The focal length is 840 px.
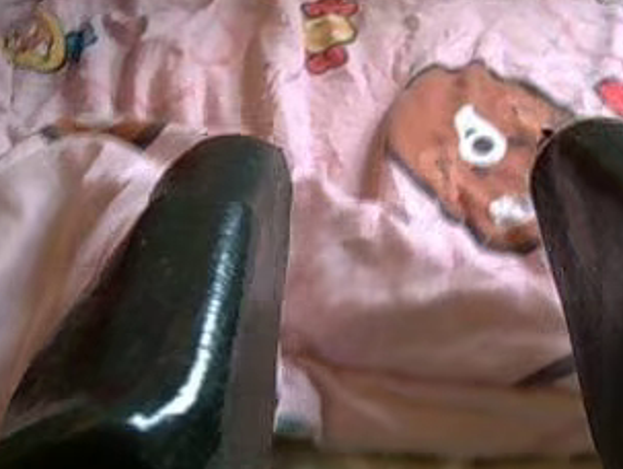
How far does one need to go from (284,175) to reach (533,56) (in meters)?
0.707

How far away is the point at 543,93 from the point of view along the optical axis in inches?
27.89

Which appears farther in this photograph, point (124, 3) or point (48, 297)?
point (124, 3)

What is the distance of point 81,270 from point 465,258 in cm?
20.6

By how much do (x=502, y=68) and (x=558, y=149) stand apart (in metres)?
0.671

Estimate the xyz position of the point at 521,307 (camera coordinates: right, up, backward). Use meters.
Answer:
(0.115, -0.040, -0.446)

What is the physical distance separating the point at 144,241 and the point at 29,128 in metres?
0.615

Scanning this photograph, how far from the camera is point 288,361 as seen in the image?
46.5 cm

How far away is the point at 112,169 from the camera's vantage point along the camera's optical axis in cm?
48.4

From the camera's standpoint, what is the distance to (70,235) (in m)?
0.462

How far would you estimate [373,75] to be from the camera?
72.7cm

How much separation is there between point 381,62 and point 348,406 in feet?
1.244

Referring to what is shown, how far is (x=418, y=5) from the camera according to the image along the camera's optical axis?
81.7cm

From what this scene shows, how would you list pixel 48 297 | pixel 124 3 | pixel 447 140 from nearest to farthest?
pixel 48 297, pixel 447 140, pixel 124 3

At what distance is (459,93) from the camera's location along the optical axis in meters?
0.693

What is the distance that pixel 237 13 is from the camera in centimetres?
78.8

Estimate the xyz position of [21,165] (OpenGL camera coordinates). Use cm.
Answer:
(-16.8, 4.0, -50.3)

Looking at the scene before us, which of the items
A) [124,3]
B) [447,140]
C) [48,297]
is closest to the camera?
[48,297]

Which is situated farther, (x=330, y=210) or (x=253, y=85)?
(x=253, y=85)

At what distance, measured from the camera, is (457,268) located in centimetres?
46.2

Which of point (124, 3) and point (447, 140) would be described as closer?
point (447, 140)

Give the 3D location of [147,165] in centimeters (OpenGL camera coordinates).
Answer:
(-9.3, 3.9, -48.7)

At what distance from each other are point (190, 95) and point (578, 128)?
611 millimetres
